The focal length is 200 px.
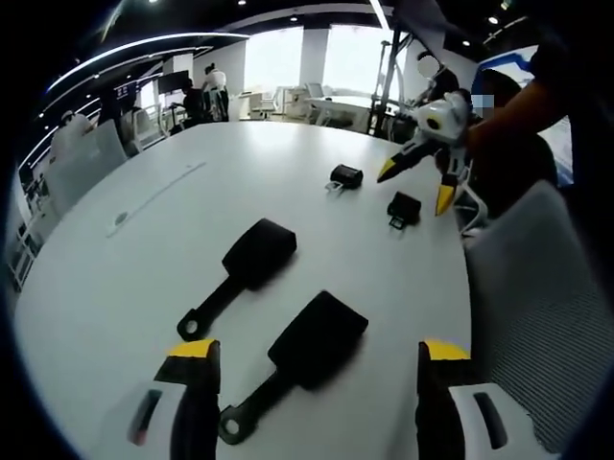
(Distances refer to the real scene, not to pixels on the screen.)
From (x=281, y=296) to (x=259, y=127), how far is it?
2.244ft

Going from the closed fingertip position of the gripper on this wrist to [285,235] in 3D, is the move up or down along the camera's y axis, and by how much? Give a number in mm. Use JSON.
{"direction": "up", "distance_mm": 68}

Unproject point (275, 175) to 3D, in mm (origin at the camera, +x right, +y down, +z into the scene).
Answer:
(-76, -130, 363)

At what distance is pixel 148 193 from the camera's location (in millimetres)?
323

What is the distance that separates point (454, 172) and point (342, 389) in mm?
319

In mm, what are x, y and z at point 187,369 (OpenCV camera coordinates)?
(-55, 53, 61)

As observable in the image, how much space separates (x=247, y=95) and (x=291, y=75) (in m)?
1.109

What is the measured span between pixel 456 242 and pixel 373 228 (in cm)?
14.2

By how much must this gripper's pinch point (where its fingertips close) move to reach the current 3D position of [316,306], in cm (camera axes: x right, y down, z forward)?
(-0.4, -0.9, 4.1)

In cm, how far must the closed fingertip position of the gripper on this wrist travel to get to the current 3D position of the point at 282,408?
7.7

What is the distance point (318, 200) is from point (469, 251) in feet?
0.840

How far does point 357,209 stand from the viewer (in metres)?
0.300

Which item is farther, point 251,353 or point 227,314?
point 227,314

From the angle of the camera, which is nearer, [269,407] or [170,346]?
[269,407]

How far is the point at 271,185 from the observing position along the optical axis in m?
0.336

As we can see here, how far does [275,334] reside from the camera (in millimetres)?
165

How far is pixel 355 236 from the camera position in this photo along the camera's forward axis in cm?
25.9

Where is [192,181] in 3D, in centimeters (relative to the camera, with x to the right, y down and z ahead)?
(-25.5, -13.0, 34.8)

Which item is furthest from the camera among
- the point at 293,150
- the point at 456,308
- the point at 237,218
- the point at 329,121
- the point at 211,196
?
the point at 329,121

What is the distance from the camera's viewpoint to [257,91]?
11.824ft

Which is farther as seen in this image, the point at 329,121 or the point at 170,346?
the point at 329,121

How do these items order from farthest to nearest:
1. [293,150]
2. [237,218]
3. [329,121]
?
1. [329,121]
2. [293,150]
3. [237,218]

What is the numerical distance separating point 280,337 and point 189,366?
0.086 metres

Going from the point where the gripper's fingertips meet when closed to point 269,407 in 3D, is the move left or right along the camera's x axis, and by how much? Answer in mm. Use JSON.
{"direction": "left", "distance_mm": 41}

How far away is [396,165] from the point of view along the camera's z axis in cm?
29.7

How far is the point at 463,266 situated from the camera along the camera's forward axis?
0.759 ft

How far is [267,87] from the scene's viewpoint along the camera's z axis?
11.583 ft
